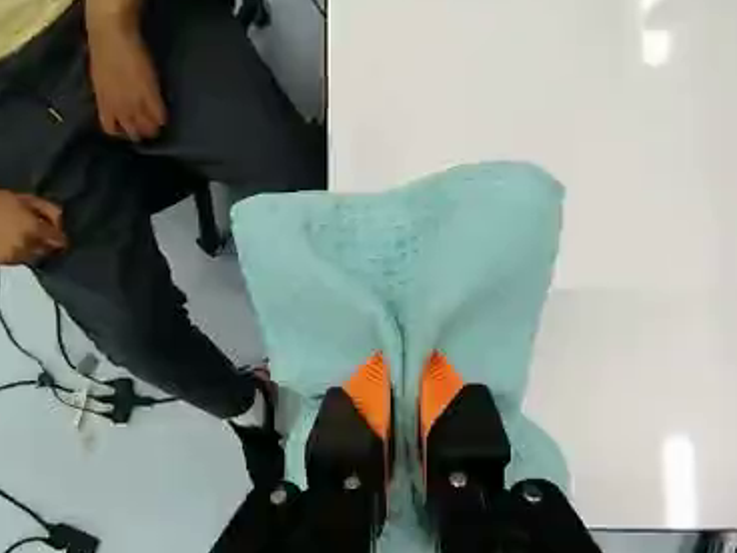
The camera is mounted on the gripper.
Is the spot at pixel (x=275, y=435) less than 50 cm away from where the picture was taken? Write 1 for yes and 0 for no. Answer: 0
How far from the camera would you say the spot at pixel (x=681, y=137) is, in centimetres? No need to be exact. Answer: 38 cm from the camera.
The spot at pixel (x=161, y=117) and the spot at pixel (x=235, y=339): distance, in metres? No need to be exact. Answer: Estimated: 0.71 m.
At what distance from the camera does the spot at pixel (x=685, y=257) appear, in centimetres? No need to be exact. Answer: It's about 37 cm away.
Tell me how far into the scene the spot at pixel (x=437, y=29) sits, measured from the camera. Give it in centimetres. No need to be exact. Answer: About 42 cm from the camera.
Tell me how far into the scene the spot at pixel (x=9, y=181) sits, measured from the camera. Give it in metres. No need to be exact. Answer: About 0.65 m from the camera.
